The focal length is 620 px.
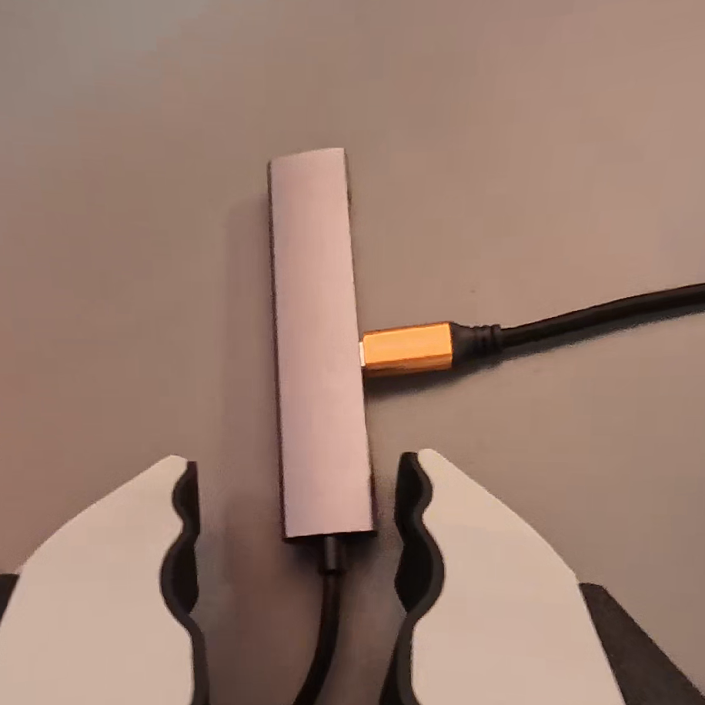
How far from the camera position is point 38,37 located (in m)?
0.24

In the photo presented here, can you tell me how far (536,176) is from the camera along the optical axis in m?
0.17

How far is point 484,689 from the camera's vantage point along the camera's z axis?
0.225 feet

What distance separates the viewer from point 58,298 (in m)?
0.19

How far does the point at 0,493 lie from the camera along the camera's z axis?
16.5 cm

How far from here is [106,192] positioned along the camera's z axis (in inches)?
7.98

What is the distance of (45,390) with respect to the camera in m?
0.18

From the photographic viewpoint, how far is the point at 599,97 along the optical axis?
18.1 centimetres
